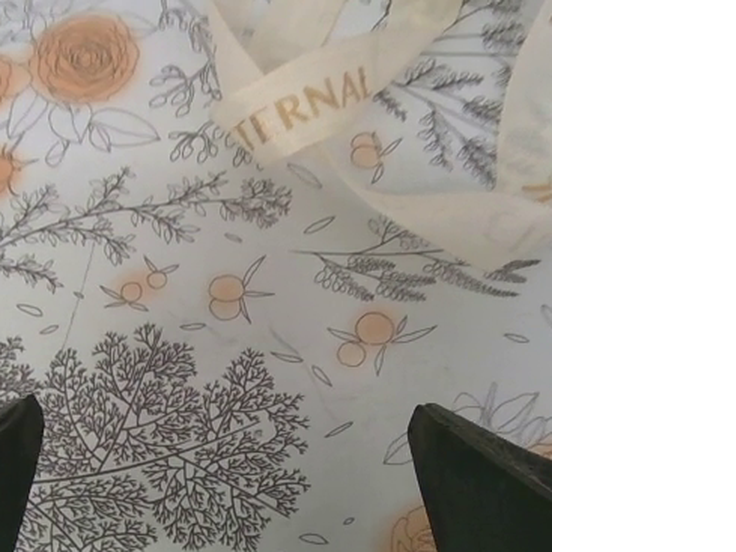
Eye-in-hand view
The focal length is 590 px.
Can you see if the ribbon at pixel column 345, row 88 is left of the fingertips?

no

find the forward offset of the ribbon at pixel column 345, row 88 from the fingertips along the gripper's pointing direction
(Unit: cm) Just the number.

8.8

